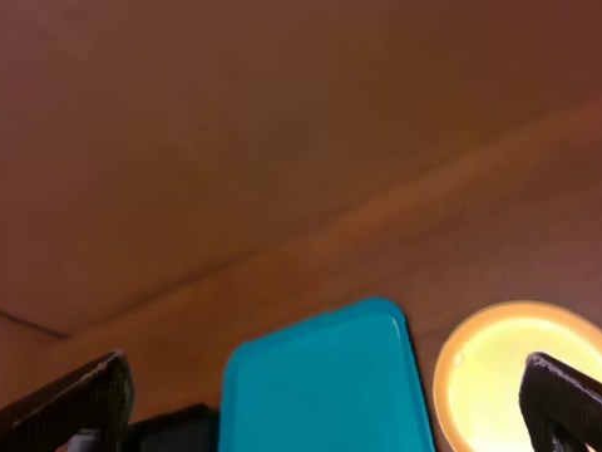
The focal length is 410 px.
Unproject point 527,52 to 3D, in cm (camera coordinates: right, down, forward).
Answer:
(30.1, -23.1, 51.8)

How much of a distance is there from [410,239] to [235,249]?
0.354 m

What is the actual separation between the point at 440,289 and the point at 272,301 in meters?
0.282

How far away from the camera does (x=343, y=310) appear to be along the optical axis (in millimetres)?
579

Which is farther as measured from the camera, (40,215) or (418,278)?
(40,215)

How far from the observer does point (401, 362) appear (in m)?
0.496

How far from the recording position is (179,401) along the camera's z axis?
0.686 m

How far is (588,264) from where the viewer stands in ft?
1.407

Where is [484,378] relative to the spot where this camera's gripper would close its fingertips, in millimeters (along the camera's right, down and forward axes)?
(189, 127, 324)

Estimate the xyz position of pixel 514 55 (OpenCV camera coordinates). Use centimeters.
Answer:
(28.5, -22.7, 52.2)

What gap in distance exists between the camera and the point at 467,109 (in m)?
0.582

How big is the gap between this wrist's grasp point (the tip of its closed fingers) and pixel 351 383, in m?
0.460

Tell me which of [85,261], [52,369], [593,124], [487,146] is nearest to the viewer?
[593,124]

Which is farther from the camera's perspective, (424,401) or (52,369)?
(52,369)

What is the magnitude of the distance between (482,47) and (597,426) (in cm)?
55.1

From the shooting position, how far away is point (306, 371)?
0.568 meters

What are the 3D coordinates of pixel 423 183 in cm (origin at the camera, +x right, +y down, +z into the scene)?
(19.1, -6.5, 62.3)

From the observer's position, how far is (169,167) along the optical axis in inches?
25.07

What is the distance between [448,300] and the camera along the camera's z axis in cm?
50.3

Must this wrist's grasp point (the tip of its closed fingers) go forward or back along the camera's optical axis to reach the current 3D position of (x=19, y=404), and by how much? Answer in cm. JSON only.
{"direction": "back", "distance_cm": 2.6}

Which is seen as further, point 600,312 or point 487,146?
point 487,146

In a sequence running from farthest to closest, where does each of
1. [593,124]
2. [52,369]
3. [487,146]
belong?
[52,369], [487,146], [593,124]

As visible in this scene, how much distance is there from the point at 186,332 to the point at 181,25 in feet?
1.715

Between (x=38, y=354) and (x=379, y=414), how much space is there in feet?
3.085

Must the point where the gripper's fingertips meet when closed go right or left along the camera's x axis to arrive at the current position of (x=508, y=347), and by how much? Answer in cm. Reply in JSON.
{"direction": "right", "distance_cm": 21.7}

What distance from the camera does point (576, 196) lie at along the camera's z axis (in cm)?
47.5

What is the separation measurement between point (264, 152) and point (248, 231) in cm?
18.4
